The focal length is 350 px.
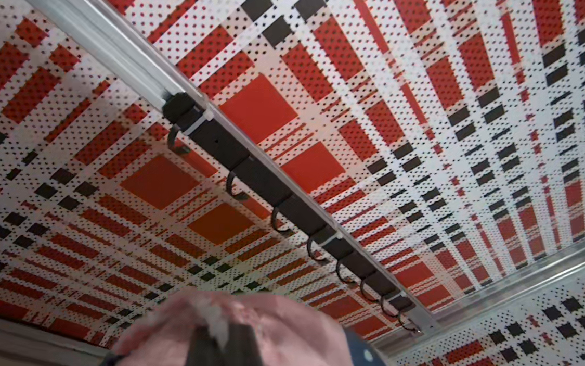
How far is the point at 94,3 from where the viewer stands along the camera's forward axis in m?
0.230

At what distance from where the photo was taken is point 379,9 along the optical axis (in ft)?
1.031

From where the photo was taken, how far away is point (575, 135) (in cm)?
52.3

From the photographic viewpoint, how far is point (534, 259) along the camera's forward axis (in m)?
0.761

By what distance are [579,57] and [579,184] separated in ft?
0.831

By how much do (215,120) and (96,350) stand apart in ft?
1.644

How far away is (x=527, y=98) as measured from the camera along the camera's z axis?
449mm

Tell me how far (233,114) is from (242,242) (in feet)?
0.760

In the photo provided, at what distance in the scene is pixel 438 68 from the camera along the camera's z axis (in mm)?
381

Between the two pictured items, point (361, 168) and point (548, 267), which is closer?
point (361, 168)

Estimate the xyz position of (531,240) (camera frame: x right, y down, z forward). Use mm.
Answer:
(391, 85, 706)

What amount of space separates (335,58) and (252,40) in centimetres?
8.3

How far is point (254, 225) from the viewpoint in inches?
19.86

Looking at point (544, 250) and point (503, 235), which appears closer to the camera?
point (503, 235)

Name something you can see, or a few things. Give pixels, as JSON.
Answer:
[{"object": "fabric", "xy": [309, 360]}]

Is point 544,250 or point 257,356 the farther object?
point 544,250

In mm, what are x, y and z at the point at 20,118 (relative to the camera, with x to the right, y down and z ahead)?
(-265, -58, 290)

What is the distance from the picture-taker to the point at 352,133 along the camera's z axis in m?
0.412
